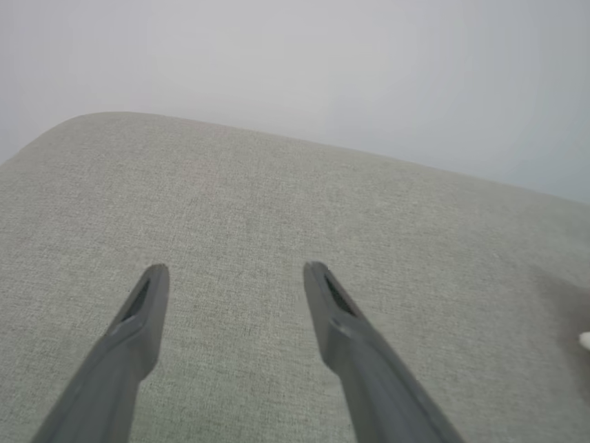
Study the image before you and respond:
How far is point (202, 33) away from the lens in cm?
46.1

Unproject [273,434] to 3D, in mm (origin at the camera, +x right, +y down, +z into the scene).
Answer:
(-10, 104, 165)

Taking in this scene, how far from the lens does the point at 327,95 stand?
0.532 m

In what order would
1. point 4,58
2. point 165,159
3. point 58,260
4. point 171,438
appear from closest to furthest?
1. point 171,438
2. point 58,260
3. point 165,159
4. point 4,58

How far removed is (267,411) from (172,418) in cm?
4.7

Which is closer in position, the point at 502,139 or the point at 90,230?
the point at 90,230

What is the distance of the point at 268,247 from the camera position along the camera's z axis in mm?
252

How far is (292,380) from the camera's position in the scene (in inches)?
7.25

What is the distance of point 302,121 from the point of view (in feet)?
1.820

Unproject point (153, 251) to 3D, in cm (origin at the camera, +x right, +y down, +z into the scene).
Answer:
(-9.9, 2.1, 22.8)

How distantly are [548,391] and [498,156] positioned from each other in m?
0.482

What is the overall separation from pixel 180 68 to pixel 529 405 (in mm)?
531

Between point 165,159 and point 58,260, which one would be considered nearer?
point 58,260

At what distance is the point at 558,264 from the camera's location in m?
0.304

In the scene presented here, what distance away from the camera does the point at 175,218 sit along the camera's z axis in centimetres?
25.8

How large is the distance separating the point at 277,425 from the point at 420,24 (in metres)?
0.511

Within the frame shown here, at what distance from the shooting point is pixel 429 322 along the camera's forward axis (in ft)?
0.759

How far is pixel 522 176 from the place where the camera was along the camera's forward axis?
63.0cm

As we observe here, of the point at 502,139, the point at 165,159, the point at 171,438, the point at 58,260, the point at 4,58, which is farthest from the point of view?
the point at 502,139

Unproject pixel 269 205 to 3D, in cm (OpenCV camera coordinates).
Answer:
(-2.3, -1.4, 29.2)

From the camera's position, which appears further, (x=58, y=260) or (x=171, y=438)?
(x=58, y=260)

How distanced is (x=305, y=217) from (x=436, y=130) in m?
0.383

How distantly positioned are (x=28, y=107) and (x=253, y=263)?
1.763ft
